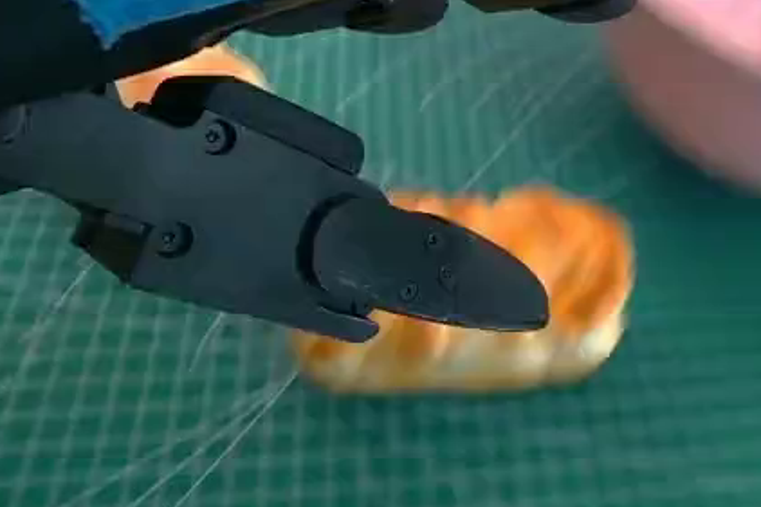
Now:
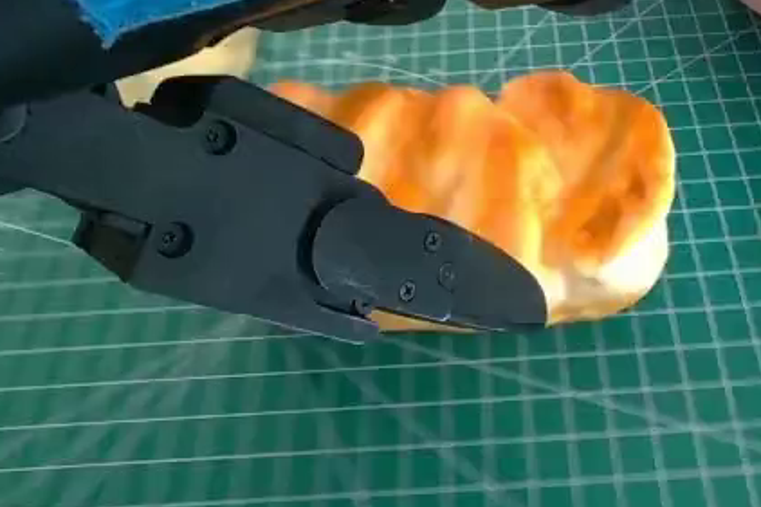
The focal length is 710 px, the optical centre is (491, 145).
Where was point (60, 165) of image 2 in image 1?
on the gripper
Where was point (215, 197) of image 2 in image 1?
on the gripper
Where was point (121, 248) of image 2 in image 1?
on the gripper
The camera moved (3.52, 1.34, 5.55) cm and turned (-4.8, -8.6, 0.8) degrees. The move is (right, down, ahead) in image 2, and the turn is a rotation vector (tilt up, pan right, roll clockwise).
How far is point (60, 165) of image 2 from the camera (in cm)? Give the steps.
In image 1: it moves with the camera, so can't triangulate
Depth: about 7.0 cm
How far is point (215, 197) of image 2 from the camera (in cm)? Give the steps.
In image 1: it moves with the camera, so can't triangulate
Depth: about 8.4 cm
